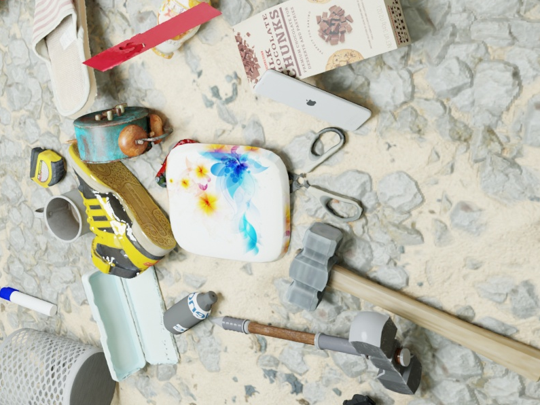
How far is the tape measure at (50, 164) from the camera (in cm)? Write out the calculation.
Edge pixels: (46, 148), (46, 187)
Actual size ~ 6.9 cm
Size in the image = 187 - 148 = 39 px
Focal length ~ 620 px
Distance = focal length * actual size / size in the image = 620 * 6.9 / 39 = 109.7 cm
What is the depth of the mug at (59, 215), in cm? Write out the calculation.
Edge pixels: (36, 216), (83, 199)
Actual size ~ 8.6 cm
Size in the image = sqrt((83 - 36)**2 + (216 - 199)**2) = 50 px
Distance = focal length * actual size / size in the image = 620 * 8.6 / 50 = 106.6 cm
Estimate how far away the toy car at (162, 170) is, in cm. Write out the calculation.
Edge pixels: (189, 138), (157, 184)
Actual size ~ 8.5 cm
Size in the image = sqrt((189 - 157)**2 + (184 - 138)**2) = 56 px
Distance = focal length * actual size / size in the image = 620 * 8.5 / 56 = 94.1 cm
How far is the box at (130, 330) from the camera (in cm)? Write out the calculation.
Edge pixels: (96, 270), (129, 375)
Actual size ~ 18.8 cm
Size in the image = sqrt((129 - 96)**2 + (375 - 270)**2) = 110 px
Distance = focal length * actual size / size in the image = 620 * 18.8 / 110 = 106.0 cm
